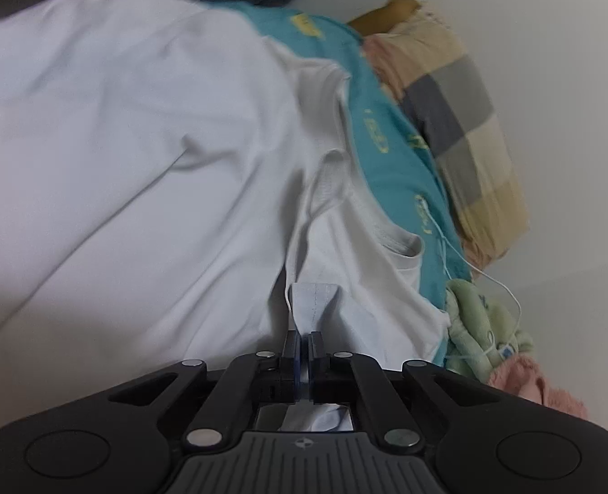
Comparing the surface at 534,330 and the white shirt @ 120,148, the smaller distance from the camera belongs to the white shirt @ 120,148.
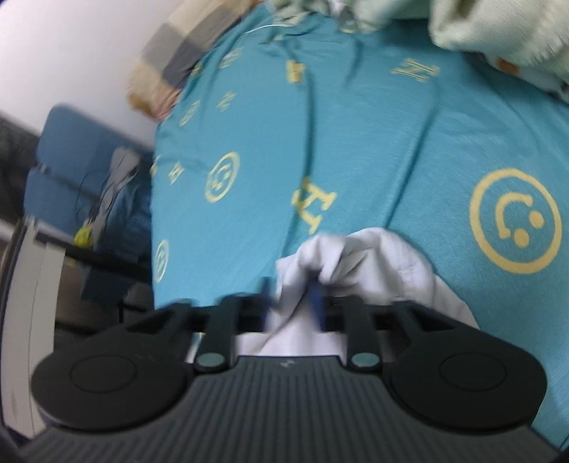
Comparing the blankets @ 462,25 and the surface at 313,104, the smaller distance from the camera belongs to the blankets @ 462,25.
